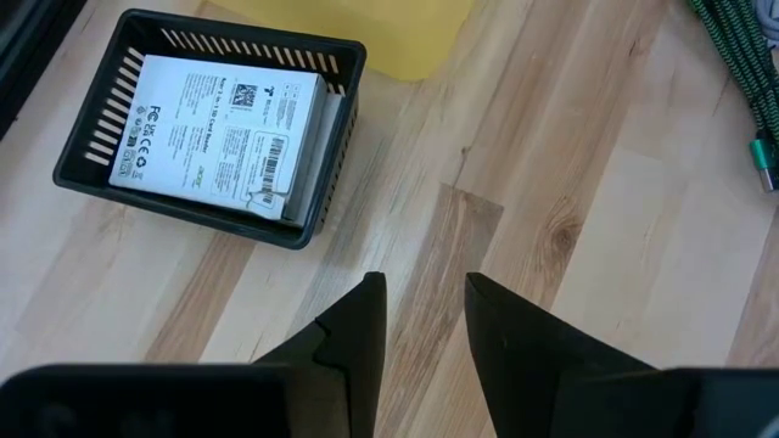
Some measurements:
Operator: Quick one: depth of the white labelled flat pack at column 225, row 122? Answer in m. Reply in plain English.
Robot: Approximately 0.224 meters.
Operator: In the eye-in-hand camera, how far vertically is the white labelled flat pack at column 225, row 122 from the gripper's approach line? Answer in m. Reply in plain English.
Robot: Should be 0.033 meters up.
Operator: If you want to line up with the white labelled flat pack at column 225, row 122, is it a left or a right move? Reply in plain English.
Robot: I'm going with left.
